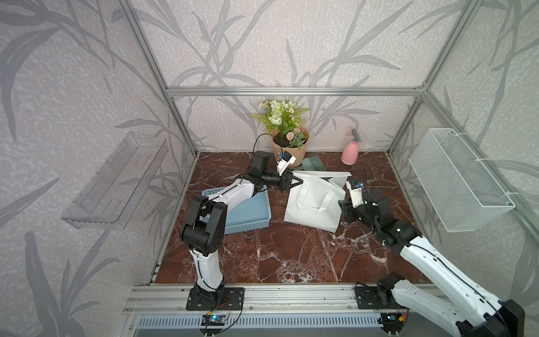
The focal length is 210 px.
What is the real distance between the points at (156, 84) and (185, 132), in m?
0.280
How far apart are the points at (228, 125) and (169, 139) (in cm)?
30.2
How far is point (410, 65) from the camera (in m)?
0.901
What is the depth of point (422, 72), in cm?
91.8
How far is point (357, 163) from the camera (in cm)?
118.0
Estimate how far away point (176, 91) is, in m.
0.952
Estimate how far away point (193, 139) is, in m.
1.201
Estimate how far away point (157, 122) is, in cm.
93.6
